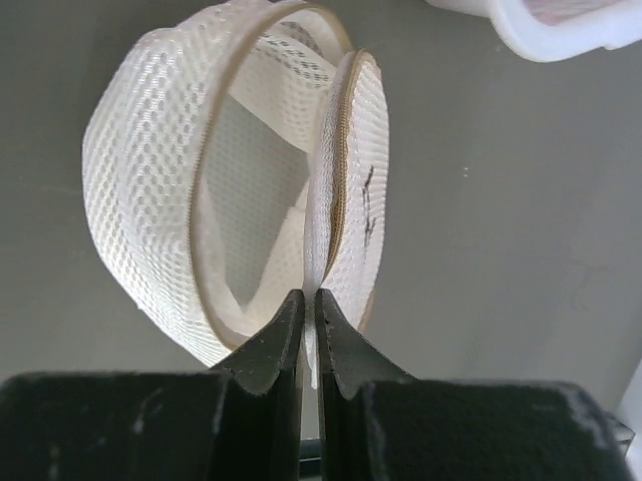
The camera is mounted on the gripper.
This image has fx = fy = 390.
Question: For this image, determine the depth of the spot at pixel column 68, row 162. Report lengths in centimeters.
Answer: It's 20.5 cm away.

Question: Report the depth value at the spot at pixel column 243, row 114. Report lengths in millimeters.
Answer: 228 mm.

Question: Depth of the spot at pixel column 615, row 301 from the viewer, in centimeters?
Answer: I'd say 41.6 cm.

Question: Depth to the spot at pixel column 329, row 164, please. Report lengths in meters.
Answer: Roughly 0.140 m from the viewpoint.

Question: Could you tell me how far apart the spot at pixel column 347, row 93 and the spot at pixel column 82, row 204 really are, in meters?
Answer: It comes to 0.160 m.

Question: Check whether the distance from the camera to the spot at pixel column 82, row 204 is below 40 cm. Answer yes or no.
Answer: Yes

